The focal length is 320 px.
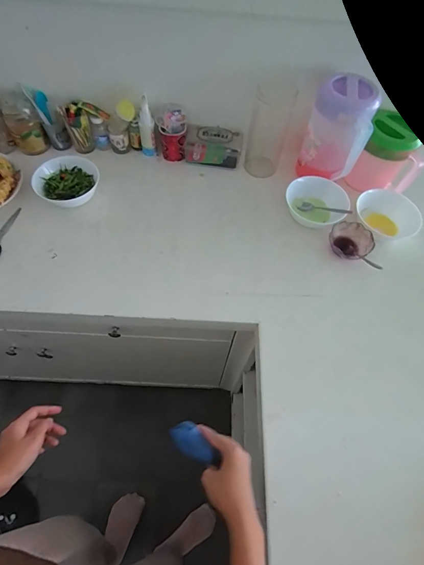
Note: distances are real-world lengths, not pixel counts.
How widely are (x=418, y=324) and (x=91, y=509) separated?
1.179 meters

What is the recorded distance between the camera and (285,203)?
0.805m

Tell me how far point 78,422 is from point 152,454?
312 millimetres

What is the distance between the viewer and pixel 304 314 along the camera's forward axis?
2.244ft

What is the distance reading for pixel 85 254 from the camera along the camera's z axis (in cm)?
70.2

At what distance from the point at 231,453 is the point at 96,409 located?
0.964 meters

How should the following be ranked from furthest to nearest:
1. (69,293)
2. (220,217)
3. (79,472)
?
(79,472), (220,217), (69,293)

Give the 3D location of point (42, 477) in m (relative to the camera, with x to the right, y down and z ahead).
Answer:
(-0.597, 0.689, 1.138)

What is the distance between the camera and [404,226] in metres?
0.773

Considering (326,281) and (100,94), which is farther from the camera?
(100,94)

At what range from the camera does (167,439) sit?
1204 mm

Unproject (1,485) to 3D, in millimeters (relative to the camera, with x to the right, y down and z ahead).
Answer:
(-283, 272, 434)

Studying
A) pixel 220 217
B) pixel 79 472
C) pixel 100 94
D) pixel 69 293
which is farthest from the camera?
pixel 79 472

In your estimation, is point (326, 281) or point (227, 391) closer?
point (326, 281)

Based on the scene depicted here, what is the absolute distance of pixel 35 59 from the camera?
830mm

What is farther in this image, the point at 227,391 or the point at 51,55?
the point at 227,391

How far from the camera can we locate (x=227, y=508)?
40.0 centimetres

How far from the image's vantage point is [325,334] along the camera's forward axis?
691mm

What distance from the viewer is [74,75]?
0.913m

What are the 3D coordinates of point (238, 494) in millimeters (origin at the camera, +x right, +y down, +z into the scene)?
(34, 266, 406)

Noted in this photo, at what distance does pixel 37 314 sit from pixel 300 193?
649 mm

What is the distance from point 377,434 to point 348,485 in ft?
0.372

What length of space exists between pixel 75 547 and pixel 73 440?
75.8 centimetres
